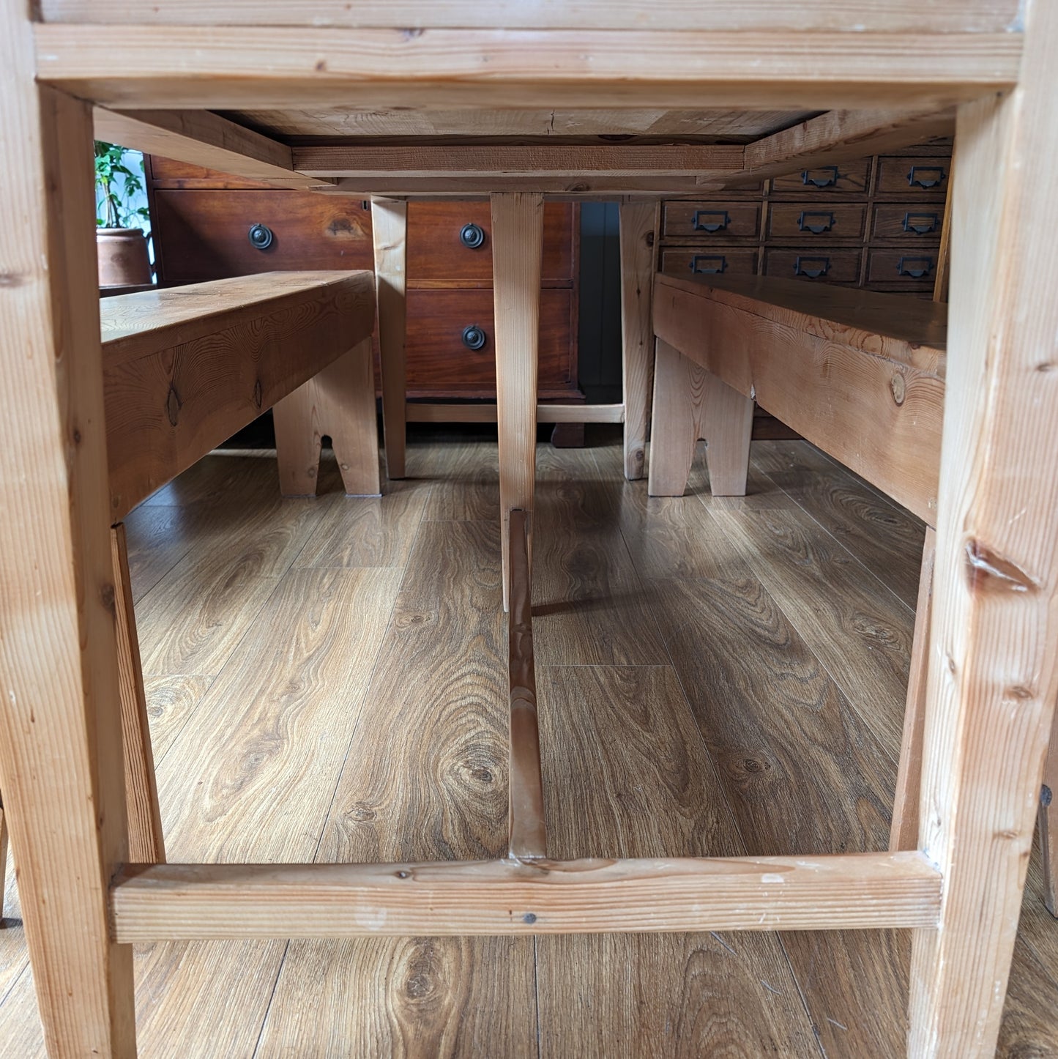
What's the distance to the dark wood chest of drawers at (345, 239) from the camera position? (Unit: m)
The image puts the dark wood chest of drawers at (345, 239) at a depth of 2.66 meters.
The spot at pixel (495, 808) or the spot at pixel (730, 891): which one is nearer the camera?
For the spot at pixel (495, 808) versus the spot at pixel (730, 891), closer to the camera is the spot at pixel (730, 891).
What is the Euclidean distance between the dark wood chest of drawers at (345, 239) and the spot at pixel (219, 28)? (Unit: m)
Going straight from the dark wood chest of drawers at (345, 239) to the spot at pixel (219, 28) covers 1.67 meters.
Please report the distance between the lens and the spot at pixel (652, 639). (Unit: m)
The range from the camera to the spot at pixel (652, 639) is 1.81 meters.
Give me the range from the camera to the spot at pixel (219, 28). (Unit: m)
The spot at pixel (219, 28) appears at a camera distance of 1.00 meters.
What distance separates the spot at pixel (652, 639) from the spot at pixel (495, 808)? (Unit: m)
Taking depth into account, the spot at pixel (652, 639) and the spot at pixel (495, 808) are 0.44 meters apart.
